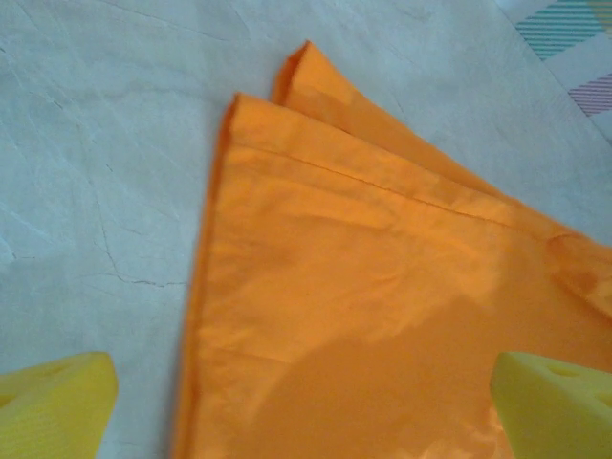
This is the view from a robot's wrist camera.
<question>Please estimate how far the cloth near (366,274) lies ahead of the gripper tips along its pointing axis. Give it in cm. Return JSON.</question>
<answer>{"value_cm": 17.4}</answer>
<question>I'm aiming for the cloth near (366,274): left or right from here? Return JSON.</question>
<answer>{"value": "right"}</answer>
